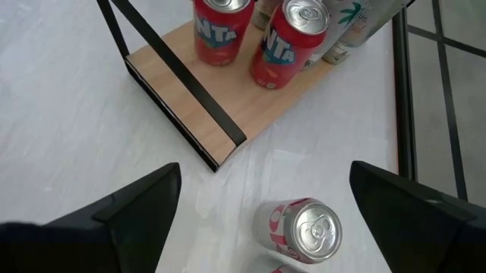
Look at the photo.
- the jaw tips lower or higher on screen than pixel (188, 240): higher
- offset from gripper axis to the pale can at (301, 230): 5.0 centimetres to the right / 11.8 centimetres down
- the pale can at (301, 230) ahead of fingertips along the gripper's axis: 10.1 centimetres
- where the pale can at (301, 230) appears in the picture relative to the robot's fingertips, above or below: below
